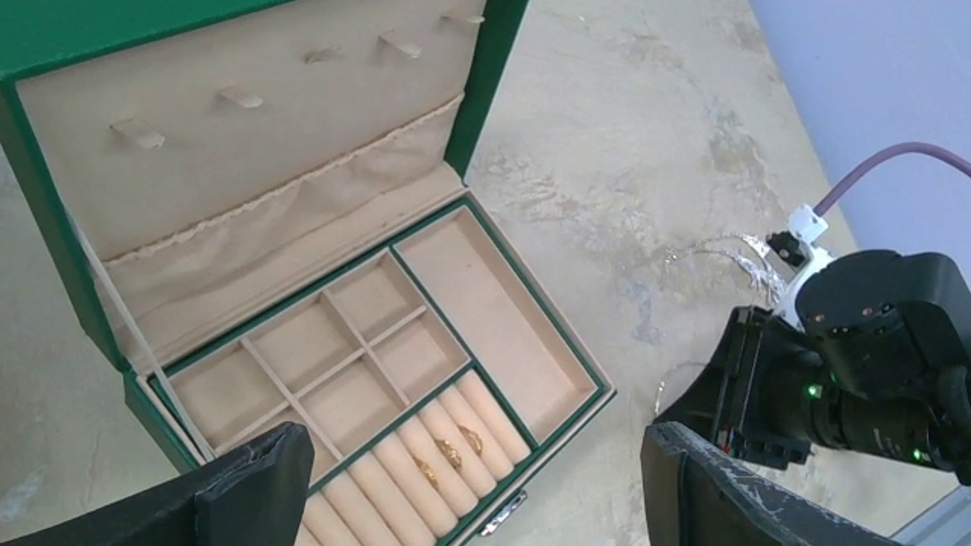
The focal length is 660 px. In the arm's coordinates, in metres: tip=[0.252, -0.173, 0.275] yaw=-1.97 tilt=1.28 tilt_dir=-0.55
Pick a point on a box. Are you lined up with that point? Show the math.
Box: pixel (237, 101)
Where the gripper would land, going straight down: (284, 537)
Offset right in the picture ≈ -0.066 m
Offset up in the picture ≈ 0.135 m
Picture right, in the arm's axes = (cos(yaw), sin(yaw)) = (cos(-1.97), sin(-1.97)) = (-0.389, -0.921)
Picture up, in the arm's axes = (-sin(yaw), cos(yaw)) = (0.921, -0.389)
Move = offset right × picture right + offset up × picture up = -0.066 × (-0.389, -0.921) + 0.135 × (0.921, -0.389) = (0.150, 0.008) m
Goal = tip + move = (0.252, -0.173) + (0.150, 0.008) = (0.402, -0.165) m
Distance to move = √(0.150² + 0.008²) = 0.150 m
Lined up (within 0.02 m)? 0.150 ≥ 0.02, so no
